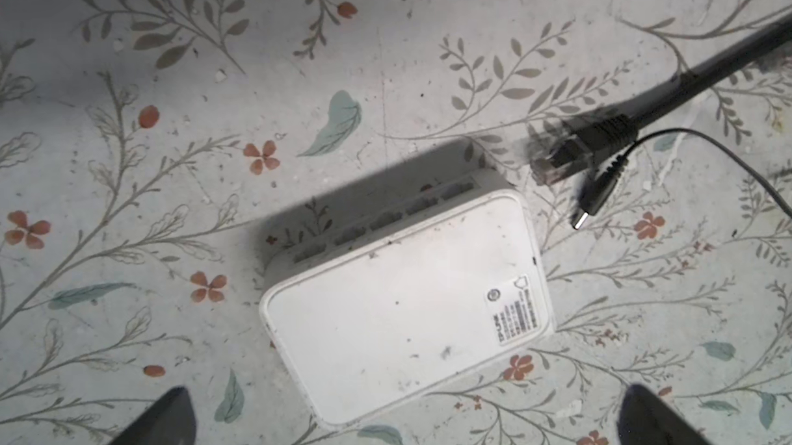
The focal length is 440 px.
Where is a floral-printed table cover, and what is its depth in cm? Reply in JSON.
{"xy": [51, 123], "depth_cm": 14.4}
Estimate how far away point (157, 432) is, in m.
0.08
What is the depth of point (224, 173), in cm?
16.0
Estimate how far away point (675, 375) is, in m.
0.24
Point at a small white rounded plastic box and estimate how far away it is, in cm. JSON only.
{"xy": [406, 292], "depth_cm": 16.4}
